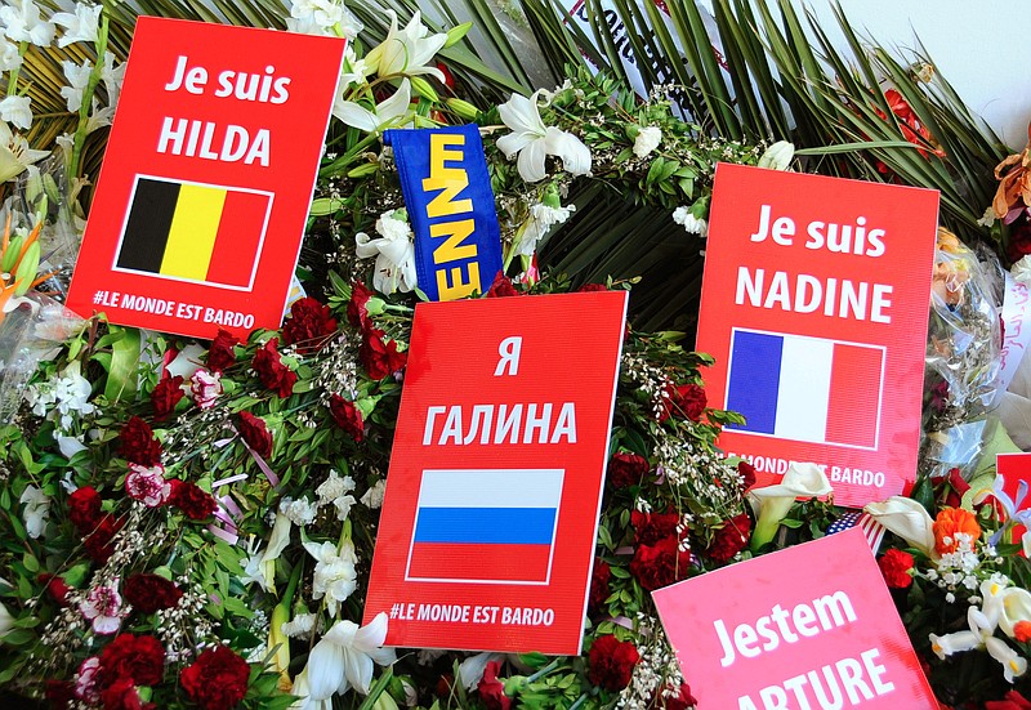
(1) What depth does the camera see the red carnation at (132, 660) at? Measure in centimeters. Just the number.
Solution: 151.6
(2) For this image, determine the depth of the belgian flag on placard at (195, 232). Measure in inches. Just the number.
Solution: 71.0
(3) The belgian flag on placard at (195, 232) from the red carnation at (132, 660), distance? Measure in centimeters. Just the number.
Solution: 53.9
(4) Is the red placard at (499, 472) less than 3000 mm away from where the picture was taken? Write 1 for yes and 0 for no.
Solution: 1
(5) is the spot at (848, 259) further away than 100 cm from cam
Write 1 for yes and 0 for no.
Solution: 1
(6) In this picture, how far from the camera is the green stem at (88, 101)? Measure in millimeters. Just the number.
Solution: 1967
